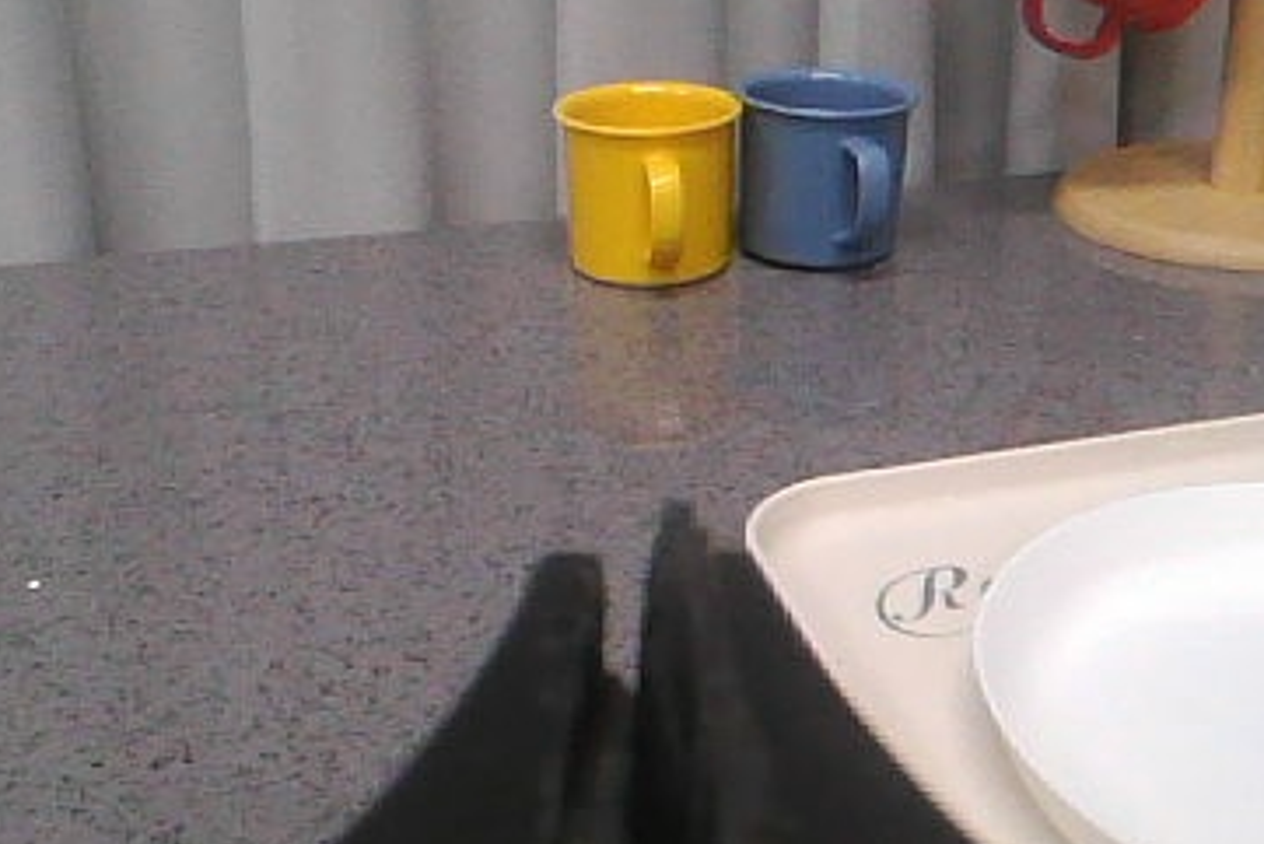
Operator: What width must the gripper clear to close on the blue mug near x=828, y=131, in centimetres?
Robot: 6.7
